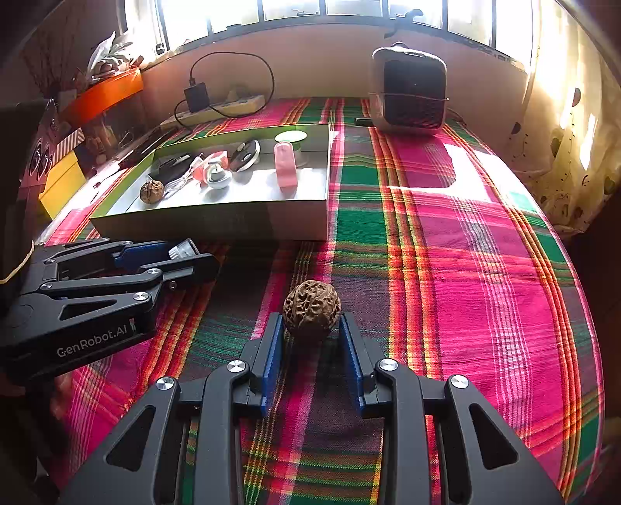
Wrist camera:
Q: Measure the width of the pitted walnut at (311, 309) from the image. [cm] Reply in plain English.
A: To grasp the pitted walnut at (311, 309), the gripper must open about 2.9 centimetres.
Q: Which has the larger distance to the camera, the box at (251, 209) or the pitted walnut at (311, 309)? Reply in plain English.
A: Comparing the box at (251, 209) with the pitted walnut at (311, 309), the object at greater depth is the box.
